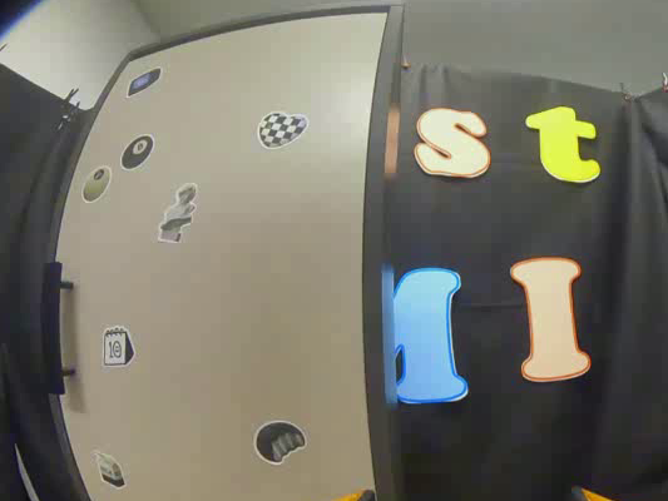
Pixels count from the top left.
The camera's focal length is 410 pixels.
**Question:** Please tell me the depth of the spot at (518, 124) as seen from the camera.
**Answer:** 1027 mm

**Question:** What is the depth value of the spot at (509, 84)?
**Answer:** 1078 mm

**Question:** Which of the spot at (555, 441) or the spot at (218, 129) is the shorter distance from the camera?
**Answer:** The spot at (218, 129)

**Question:** How far into the scene is the spot at (321, 360), counting from the camera?
**Answer:** 325 mm

**Question:** From this vantage point, how far off is the spot at (382, 236)?
**Answer:** 340 mm

**Question:** How far do you reckon the spot at (555, 441) is from the spot at (218, 129)?
**Answer:** 1014 mm

